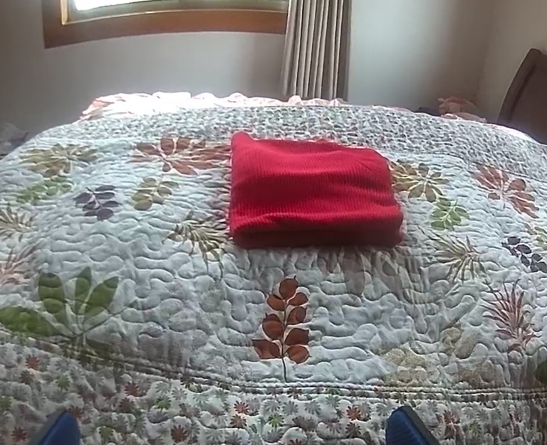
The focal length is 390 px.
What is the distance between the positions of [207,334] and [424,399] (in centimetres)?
19.7

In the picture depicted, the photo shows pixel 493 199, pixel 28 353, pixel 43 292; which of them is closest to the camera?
pixel 28 353

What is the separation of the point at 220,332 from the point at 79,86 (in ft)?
6.689

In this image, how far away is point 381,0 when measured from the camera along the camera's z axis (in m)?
1.751

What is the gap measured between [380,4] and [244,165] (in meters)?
1.794

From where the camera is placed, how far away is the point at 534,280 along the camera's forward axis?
401mm

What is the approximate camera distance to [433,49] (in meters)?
1.916

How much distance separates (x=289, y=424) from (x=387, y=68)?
2.076m

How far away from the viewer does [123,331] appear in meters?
0.296

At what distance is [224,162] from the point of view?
0.568 metres

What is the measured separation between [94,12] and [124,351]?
2098 millimetres

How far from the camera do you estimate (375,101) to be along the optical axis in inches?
80.83

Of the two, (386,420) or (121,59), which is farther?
(121,59)

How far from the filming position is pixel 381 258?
401mm

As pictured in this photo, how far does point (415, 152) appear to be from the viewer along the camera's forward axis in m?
0.635

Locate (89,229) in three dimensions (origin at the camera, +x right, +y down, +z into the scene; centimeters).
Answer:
(-19.0, 0.2, 37.1)

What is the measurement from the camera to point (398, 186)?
0.540 m

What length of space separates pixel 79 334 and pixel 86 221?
0.464 ft

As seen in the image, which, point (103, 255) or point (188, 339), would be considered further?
point (103, 255)

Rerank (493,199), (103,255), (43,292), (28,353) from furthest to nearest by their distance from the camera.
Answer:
(493,199)
(103,255)
(43,292)
(28,353)

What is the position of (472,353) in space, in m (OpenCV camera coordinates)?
(0.195, 0.115, 0.320)

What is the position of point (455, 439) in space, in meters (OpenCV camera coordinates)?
(0.162, 0.173, 0.262)

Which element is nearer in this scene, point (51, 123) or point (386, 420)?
point (386, 420)
